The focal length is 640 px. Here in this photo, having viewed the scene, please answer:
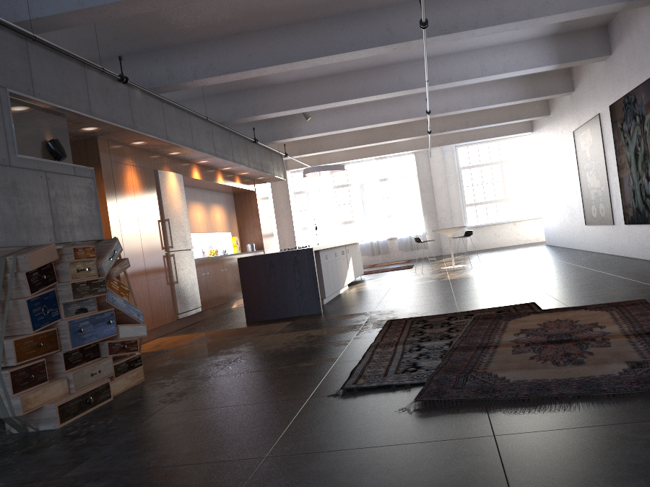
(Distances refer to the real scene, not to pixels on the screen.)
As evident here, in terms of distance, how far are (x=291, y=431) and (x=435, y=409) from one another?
2.64 feet

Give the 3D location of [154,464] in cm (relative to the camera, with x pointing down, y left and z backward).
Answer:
(113, 86, -328)

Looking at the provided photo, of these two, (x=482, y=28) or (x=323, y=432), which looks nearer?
(x=323, y=432)

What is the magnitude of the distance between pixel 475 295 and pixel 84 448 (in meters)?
6.02

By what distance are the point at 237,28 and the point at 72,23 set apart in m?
2.62

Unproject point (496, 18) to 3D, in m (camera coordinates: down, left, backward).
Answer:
(-2.90, -2.20, -8.19)

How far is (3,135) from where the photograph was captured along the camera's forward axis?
5567 mm

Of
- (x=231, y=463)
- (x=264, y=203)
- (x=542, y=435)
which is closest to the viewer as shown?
(x=542, y=435)

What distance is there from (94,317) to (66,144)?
238cm

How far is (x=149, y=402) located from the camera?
4792 mm

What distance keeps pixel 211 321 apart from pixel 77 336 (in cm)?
550

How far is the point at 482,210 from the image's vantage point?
22.4m

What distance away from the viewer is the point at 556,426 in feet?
9.60

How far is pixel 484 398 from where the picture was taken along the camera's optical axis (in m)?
3.51

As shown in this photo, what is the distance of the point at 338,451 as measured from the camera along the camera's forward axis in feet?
10.00

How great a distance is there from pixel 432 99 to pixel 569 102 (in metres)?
3.06

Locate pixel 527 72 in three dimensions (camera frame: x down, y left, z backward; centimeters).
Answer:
(-300, -355, -1112)

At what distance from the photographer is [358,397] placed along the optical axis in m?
4.03

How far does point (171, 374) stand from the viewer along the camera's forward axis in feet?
19.4

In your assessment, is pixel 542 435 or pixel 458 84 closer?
pixel 542 435

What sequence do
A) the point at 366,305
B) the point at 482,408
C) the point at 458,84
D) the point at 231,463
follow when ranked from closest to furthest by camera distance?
1. the point at 231,463
2. the point at 482,408
3. the point at 366,305
4. the point at 458,84

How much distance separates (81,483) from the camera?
3157mm

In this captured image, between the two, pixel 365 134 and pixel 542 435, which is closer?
pixel 542 435
